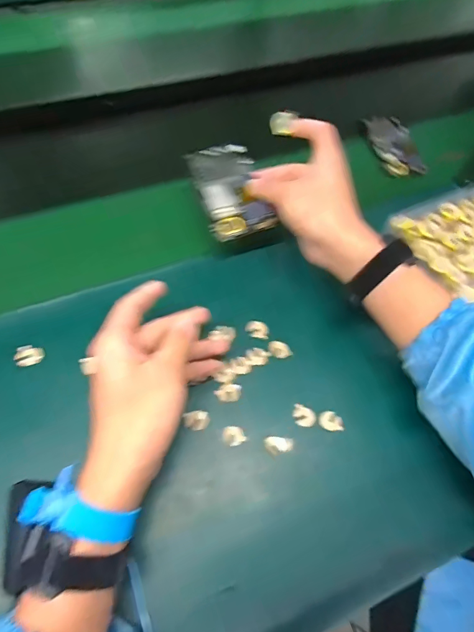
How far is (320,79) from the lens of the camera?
0.795 metres

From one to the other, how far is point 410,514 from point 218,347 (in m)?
0.234

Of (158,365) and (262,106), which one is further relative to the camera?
(262,106)

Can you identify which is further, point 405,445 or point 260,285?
point 260,285

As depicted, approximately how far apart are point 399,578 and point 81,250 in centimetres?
57.1

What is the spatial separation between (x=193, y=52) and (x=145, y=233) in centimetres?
43.6

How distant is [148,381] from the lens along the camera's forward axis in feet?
0.918

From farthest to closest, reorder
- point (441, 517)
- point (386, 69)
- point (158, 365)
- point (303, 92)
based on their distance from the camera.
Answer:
point (386, 69)
point (303, 92)
point (441, 517)
point (158, 365)

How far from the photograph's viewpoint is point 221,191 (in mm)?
441

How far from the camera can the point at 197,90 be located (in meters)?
0.862

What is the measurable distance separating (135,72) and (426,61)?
2.094 ft

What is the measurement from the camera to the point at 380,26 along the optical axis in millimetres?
735

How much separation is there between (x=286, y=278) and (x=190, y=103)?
0.630m

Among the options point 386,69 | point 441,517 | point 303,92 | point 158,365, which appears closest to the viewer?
point 158,365

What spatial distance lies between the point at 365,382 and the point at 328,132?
25.6 cm

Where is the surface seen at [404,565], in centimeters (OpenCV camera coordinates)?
(15.0, 22.3, 35.9)

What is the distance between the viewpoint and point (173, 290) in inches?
16.97

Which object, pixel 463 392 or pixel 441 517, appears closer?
pixel 463 392

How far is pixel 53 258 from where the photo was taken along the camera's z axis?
585 millimetres

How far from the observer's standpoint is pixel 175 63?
84.0 cm

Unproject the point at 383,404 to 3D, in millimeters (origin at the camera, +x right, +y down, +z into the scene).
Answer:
(145, 87, 397)

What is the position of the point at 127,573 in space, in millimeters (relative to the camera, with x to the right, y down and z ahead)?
(-82, 192, 300)

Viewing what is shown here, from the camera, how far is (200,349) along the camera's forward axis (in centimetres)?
34.7
